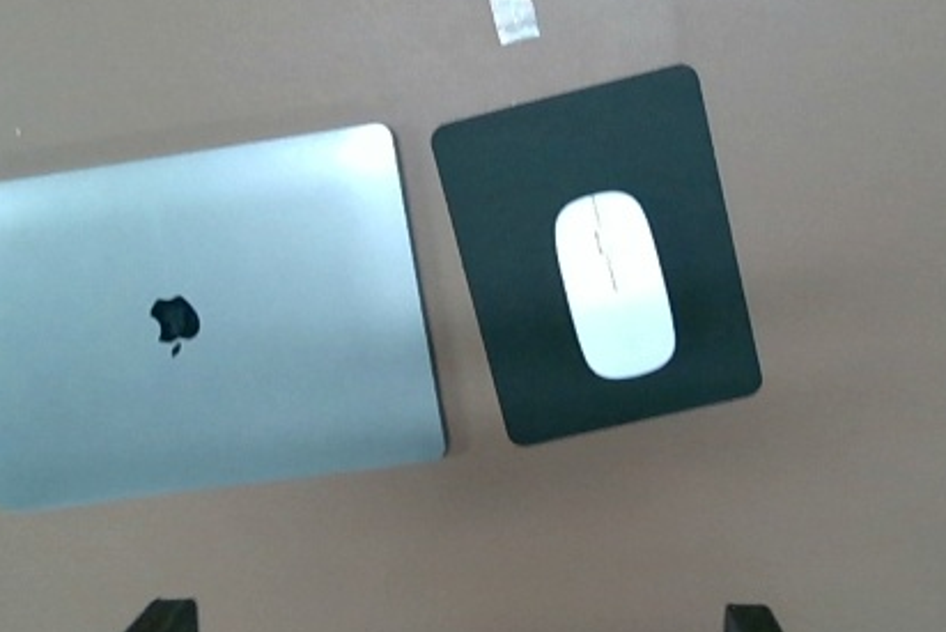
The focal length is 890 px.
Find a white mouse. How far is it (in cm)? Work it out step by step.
Pixel: (616, 295)
Opposite edges: (592, 196), (637, 375)
Span in the image = sqrt((637 - 592)^2 + (375 - 196)^2) = 185 px
Physical span ≈ 11.4 cm
Distance from the camera = focal length * physical span / span in the image = 890 * 11.4 / 185 = 54.8 cm
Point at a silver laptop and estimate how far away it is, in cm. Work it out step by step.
Pixel: (198, 318)
Opposite edges: (155, 160), (207, 487)
Span in the image = sqrt((207 - 155)^2 + (487 - 160)^2) = 331 px
Physical span ≈ 20.9 cm
Distance from the camera = focal length * physical span / span in the image = 890 * 20.9 / 331 = 56.2 cm
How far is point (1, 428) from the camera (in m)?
0.571
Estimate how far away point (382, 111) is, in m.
0.535
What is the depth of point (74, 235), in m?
0.546
